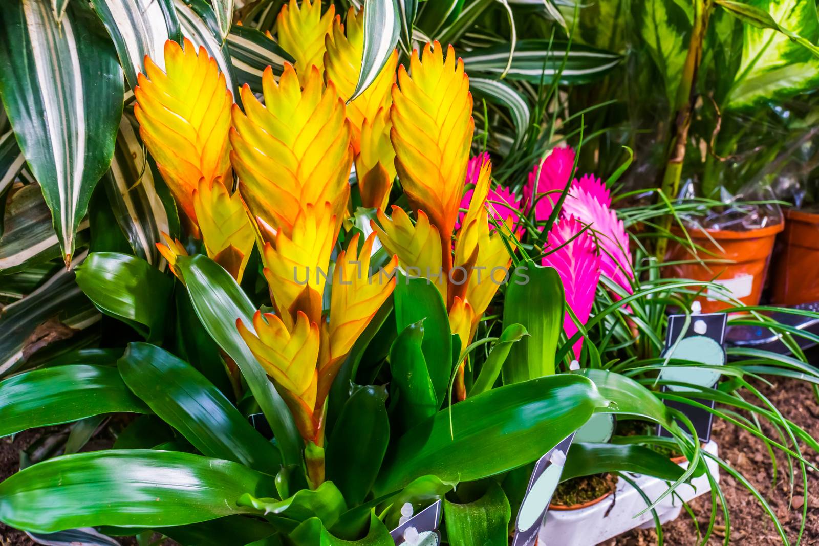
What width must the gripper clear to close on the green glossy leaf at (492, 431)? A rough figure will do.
54 millimetres

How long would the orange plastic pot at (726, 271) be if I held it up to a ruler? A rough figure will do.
148 millimetres

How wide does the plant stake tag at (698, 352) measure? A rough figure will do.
58 millimetres

